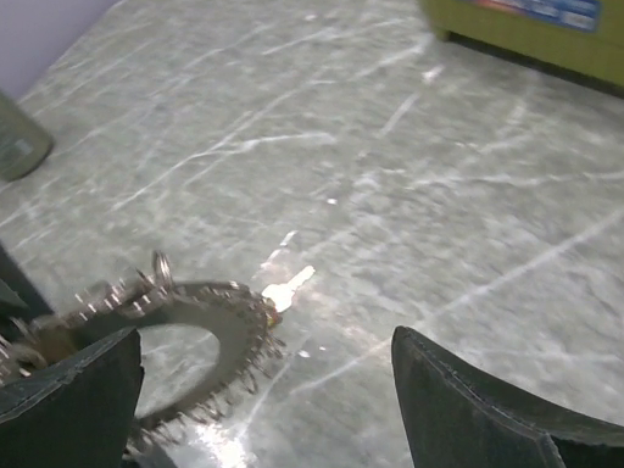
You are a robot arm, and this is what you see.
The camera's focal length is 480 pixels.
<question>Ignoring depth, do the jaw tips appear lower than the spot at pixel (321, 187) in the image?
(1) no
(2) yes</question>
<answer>(2)</answer>
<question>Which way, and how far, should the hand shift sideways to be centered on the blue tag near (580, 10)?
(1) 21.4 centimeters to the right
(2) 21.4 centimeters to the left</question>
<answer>(1)</answer>
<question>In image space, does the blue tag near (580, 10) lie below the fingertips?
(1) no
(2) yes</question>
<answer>(1)</answer>
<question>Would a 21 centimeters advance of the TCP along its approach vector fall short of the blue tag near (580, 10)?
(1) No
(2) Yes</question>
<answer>(2)</answer>
